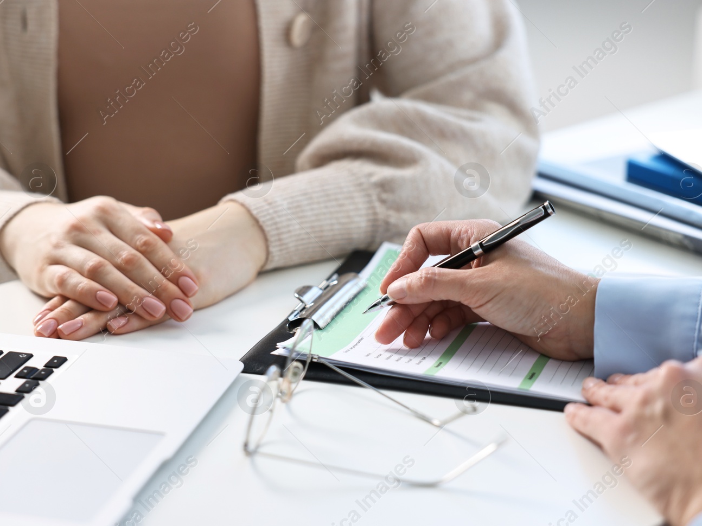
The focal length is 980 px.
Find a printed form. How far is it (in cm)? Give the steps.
Location: (447, 352)
Opposite edges: (278, 344), (580, 383)
Apparent size = sqrt((580 - 278)^2 + (383 - 344)^2) = 305 px
Real size: about 20.2 cm
Depth = focal length * real size / apparent size = 980 * 20.2 / 305 = 64.9 cm
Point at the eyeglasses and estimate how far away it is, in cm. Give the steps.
Location: (293, 379)
Opposite edges: (254, 387), (493, 452)
Apparent size = sqrt((493 - 254)^2 + (452 - 387)^2) = 248 px
Real size: about 15.4 cm
Depth = focal length * real size / apparent size = 980 * 15.4 / 248 = 60.9 cm
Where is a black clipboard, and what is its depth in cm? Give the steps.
Location: (381, 381)
Opposite edges: (264, 337), (561, 409)
Apparent size = sqrt((561 - 264)^2 + (409 - 337)^2) = 306 px
Real size: about 19.8 cm
Depth = focal length * real size / apparent size = 980 * 19.8 / 306 = 63.4 cm
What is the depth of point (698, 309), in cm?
62.2
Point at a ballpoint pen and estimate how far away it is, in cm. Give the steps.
Location: (482, 247)
Opposite edges: (364, 312), (553, 206)
Apparent size = sqrt((553 - 364)^2 + (312 - 206)^2) = 217 px
Real size: about 14.7 cm
Depth = focal length * real size / apparent size = 980 * 14.7 / 217 = 66.4 cm
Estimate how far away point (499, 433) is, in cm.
57.7
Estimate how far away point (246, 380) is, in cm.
63.3
